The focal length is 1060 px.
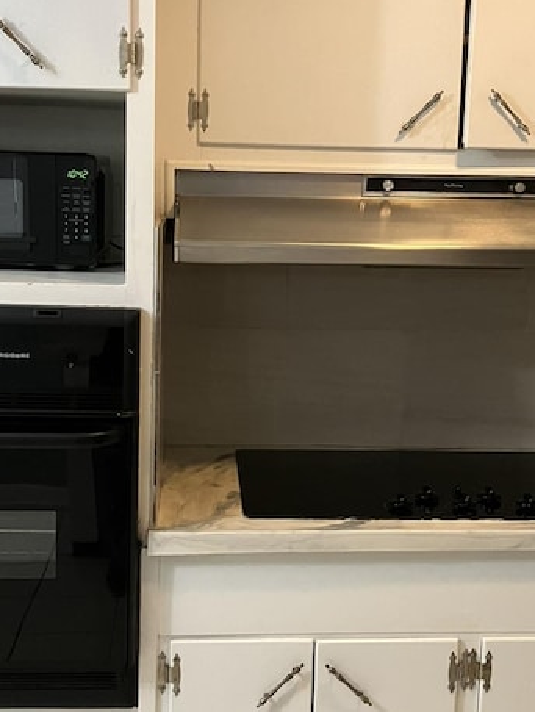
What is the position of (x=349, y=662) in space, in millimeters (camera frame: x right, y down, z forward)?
(156, 582, 2016)

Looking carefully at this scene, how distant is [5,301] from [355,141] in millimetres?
752

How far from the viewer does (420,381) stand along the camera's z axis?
8.32 ft

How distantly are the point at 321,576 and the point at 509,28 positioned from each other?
1128 millimetres

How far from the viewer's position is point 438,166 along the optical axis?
212cm

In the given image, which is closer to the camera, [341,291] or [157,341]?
[157,341]

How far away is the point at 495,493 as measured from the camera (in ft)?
7.06

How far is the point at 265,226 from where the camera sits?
2002 mm

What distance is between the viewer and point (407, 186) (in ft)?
7.00

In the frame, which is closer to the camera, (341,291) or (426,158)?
(426,158)

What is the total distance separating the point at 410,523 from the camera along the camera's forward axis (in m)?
2.01

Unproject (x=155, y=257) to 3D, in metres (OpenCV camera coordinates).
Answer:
(-0.20, -0.18, 1.91)

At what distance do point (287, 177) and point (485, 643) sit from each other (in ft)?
3.24

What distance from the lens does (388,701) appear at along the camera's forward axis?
2.03m

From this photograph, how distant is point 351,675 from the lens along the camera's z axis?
6.62 feet

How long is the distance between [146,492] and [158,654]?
12.3 inches

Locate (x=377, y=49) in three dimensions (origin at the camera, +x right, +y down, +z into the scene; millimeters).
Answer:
(218, -607, 2074)

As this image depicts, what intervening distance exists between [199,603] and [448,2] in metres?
1.26

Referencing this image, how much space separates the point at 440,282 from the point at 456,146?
0.46 m

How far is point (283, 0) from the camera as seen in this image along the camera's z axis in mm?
2046

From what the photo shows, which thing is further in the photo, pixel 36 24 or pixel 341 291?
pixel 341 291
